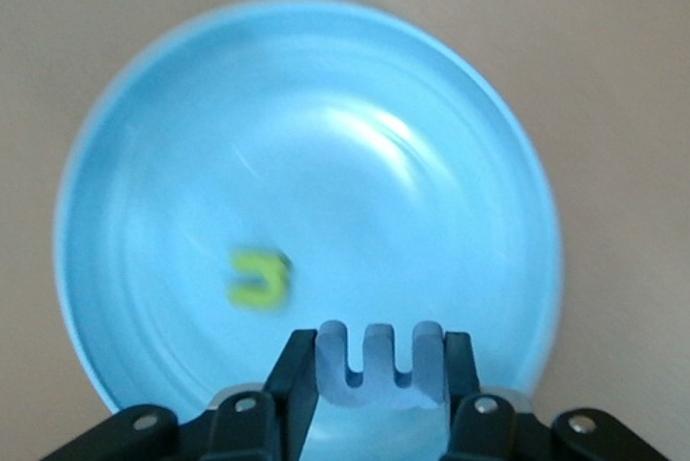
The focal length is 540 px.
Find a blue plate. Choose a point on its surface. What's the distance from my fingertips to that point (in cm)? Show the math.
Where the fingertips would meet: at (379, 382), depth ≈ 16.4 cm
Blue plate: at (311, 132), depth ≈ 22.5 cm
Ahead = object depth − fingertip depth = 22.5 − 16.4 = 6.1 cm
Right of the fingertips ≈ -3.2 cm
Down from the fingertips ≈ -8.1 cm
Distance = √(ahead² + right² + down²) = √(6.1² + (-3.2)² + (-8.1)²) = 10.6 cm
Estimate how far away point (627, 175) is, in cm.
22.2
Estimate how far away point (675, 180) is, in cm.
22.1
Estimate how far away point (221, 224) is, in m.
0.231
